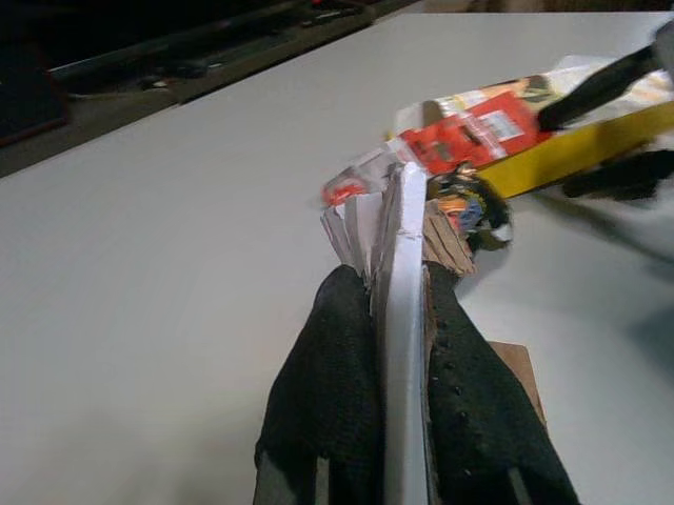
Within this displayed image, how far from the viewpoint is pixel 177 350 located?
23.2 cm

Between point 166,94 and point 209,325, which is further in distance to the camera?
point 166,94

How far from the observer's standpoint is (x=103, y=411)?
207mm

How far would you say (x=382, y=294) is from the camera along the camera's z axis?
7.9cm

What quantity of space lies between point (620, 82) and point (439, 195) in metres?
0.134

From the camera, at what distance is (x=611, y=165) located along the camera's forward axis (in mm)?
266

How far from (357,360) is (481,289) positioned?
0.194 metres

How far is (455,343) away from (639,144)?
0.298 meters

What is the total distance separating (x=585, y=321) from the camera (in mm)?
218

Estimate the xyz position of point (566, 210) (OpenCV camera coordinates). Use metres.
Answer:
(0.153, -0.032, 0.294)

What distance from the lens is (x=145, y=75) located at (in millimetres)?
992

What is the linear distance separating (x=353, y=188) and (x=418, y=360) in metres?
0.238

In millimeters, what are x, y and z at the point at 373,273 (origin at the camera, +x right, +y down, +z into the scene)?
(6, 3, 92)

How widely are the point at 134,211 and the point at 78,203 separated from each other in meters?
0.070

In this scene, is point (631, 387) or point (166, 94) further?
point (166, 94)

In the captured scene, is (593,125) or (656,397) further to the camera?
(593,125)

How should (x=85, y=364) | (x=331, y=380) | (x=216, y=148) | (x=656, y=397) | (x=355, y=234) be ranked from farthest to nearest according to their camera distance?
(x=216, y=148) → (x=85, y=364) → (x=656, y=397) → (x=355, y=234) → (x=331, y=380)

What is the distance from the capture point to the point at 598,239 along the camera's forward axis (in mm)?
268

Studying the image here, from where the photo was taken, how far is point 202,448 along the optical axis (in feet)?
0.615

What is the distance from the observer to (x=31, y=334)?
257 mm

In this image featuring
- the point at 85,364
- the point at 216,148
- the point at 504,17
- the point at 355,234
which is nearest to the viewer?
the point at 355,234

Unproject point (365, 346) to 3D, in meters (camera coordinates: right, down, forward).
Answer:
(0.004, 0.014, 0.069)

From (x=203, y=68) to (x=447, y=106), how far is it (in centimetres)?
87.6
